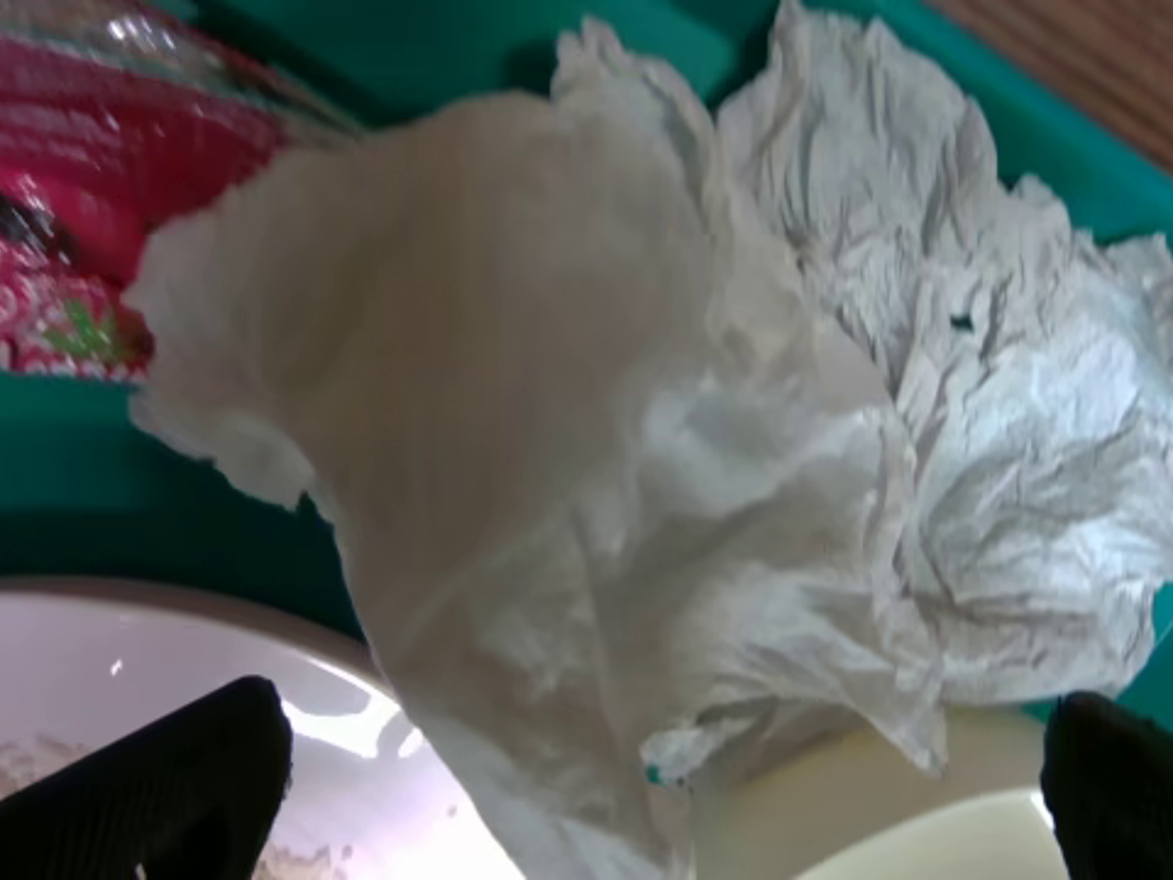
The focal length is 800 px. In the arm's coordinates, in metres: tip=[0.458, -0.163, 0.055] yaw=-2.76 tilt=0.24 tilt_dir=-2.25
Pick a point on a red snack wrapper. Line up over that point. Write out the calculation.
Red snack wrapper: at (72, 135)
Going straight down, the gripper lands at: (600, 524)
Gap right in the picture ≈ -0.063 m
Gap up in the picture ≈ 0.066 m
Picture right, in the arm's axes = (cos(yaw), sin(yaw)) = (cos(-2.76), sin(-2.76)) = (-0.928, -0.372)
Picture up, in the arm's axes = (-sin(yaw), cos(yaw)) = (0.372, -0.928)
Move = gap right × picture right + gap up × picture up = -0.063 × (-0.928, -0.372) + 0.066 × (0.372, -0.928) = (0.083, -0.038) m
New position = tip + move = (0.458, -0.163) + (0.083, -0.038) = (0.541, -0.201) m
Distance to move = √(0.083² + (-0.038)²) = 0.091 m
Lined up before moving (within 0.02 m)? 0.091 ≥ 0.02, so no
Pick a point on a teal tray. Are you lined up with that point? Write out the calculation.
Teal tray: at (28, 487)
Going straight down, the gripper lands at: (600, 524)
Gap right in the picture ≈ -0.091 m
Gap up in the picture ≈ 0.014 m
Picture right, in the arm's axes = (cos(yaw), sin(yaw)) = (cos(-2.76), sin(-2.76)) = (-0.928, -0.372)
Picture up, in the arm's axes = (-sin(yaw), cos(yaw)) = (0.372, -0.928)
Move = gap right × picture right + gap up × picture up = -0.091 × (-0.928, -0.372) + 0.014 × (0.372, -0.928) = (0.090, 0.021) m
New position = tip + move = (0.458, -0.163) + (0.090, 0.021) = (0.548, -0.142) m
Distance to move = √(0.090² + 0.021²) = 0.092 m
Lined up (within 0.02 m)? 0.092 ≥ 0.02, so no
